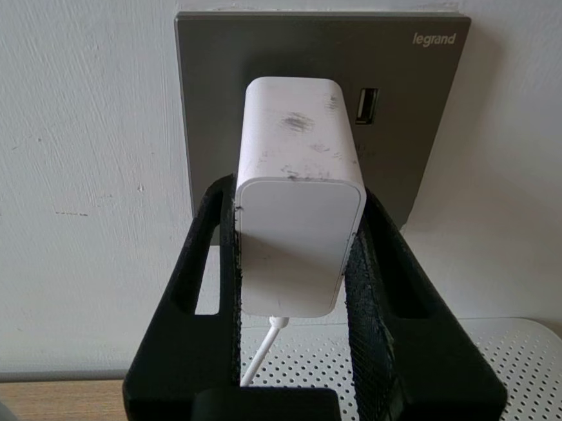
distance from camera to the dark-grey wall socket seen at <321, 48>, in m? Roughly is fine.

roughly 0.12 meters

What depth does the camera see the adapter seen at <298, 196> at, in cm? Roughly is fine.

roughly 9 centimeters

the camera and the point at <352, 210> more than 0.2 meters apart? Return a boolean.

false

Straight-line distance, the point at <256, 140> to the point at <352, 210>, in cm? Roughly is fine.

roughly 3 centimeters

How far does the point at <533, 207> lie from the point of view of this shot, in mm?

roughly 183 millimeters

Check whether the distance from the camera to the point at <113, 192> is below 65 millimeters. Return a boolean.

false

